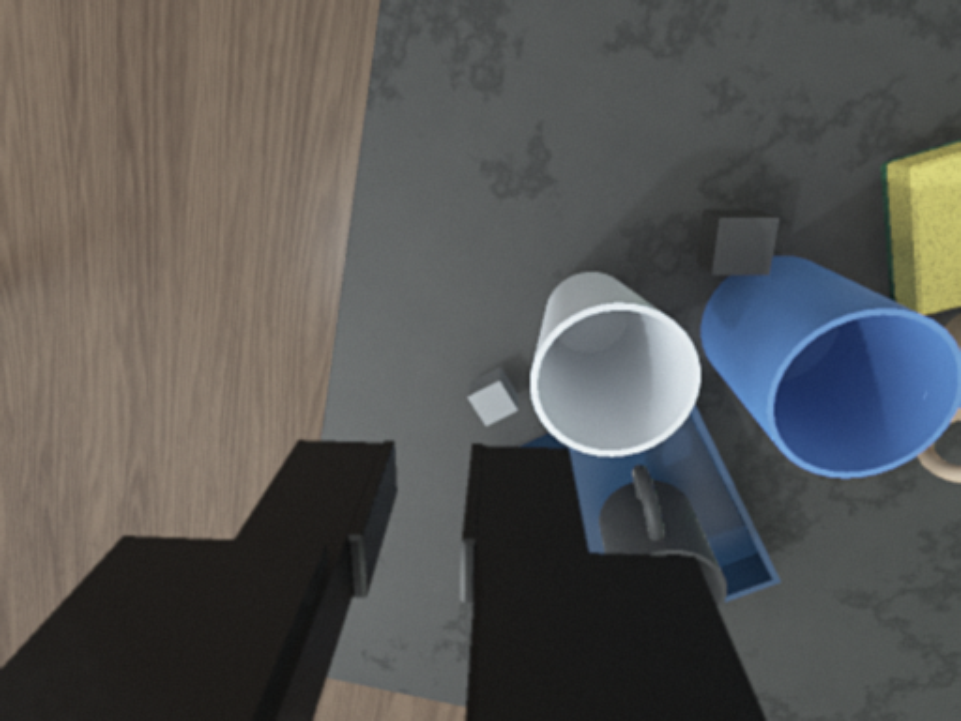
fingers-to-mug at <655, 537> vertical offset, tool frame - 197 mm down
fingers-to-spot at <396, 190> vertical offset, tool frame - 10 mm up
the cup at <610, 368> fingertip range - 300 mm
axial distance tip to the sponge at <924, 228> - 269 mm
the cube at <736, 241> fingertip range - 307 mm
